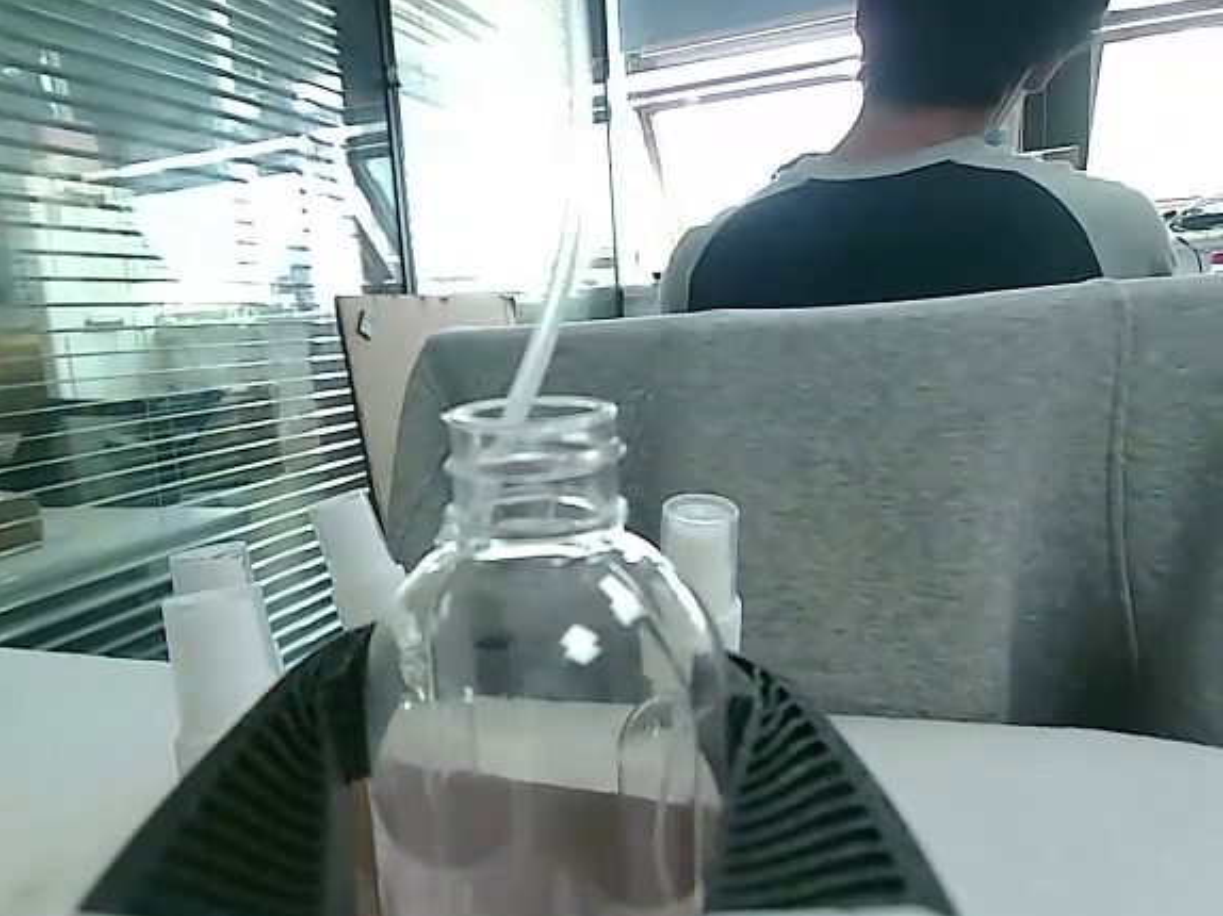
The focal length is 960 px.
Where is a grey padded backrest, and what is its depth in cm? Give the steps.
Location: (968, 484)
Edges: (885, 305), (885, 712)
Size in pixels = 712 - 305 = 407 px
Physical size ~ 21.9 cm
Depth = focal length * physical size / size in pixels = 960 * 21.9 / 407 = 51.7 cm
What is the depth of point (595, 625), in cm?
11.6
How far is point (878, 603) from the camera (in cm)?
51.9
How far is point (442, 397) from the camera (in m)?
0.618
